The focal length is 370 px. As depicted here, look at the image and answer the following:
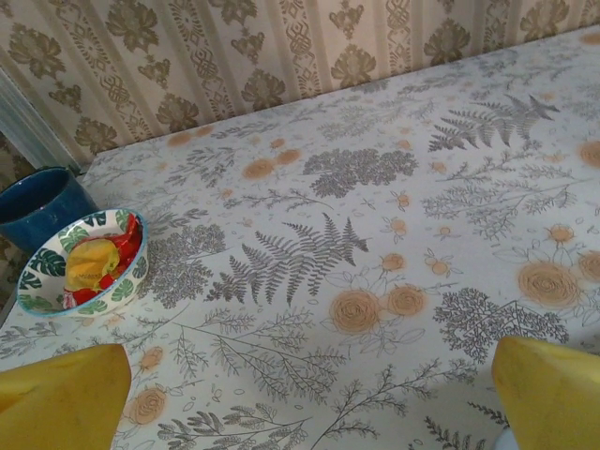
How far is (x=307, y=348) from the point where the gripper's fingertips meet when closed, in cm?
19.8

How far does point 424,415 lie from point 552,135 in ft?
1.07

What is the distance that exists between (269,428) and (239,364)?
0.181 feet

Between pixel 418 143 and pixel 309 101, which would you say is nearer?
pixel 418 143

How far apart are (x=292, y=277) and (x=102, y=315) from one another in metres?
0.19

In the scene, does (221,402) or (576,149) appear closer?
(221,402)

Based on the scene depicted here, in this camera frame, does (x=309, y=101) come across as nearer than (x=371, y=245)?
No

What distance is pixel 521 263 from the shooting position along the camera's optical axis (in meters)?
0.29

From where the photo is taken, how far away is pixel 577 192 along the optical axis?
0.33 meters

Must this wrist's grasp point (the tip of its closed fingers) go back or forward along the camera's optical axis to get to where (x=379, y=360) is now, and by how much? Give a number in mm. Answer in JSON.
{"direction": "forward", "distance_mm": 170}

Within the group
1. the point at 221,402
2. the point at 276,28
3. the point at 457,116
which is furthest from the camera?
the point at 276,28

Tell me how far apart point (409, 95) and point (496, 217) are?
0.25 m

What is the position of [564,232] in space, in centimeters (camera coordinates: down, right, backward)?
(0.6, 21.9, -30.2)

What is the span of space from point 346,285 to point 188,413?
157 millimetres

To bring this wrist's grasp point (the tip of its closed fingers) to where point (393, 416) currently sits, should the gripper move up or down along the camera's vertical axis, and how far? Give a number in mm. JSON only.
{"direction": "down", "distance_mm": 90}

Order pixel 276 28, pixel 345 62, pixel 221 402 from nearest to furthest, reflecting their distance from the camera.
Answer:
pixel 221 402, pixel 276 28, pixel 345 62

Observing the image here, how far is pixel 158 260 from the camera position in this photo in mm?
388

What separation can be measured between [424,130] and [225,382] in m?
0.35

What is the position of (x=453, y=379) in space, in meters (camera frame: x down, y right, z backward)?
(0.103, 0.101, -0.243)

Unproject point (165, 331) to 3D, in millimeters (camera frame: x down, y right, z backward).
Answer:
(94, -122, -322)

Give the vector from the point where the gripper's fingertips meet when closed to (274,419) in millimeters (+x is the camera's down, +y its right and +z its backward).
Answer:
(100, -22, -157)

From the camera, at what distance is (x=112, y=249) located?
34.2cm

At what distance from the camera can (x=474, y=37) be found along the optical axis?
536mm

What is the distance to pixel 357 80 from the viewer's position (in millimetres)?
565

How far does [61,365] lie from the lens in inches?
3.12

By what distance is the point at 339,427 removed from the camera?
239 mm

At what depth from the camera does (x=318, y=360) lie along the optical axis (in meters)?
0.27
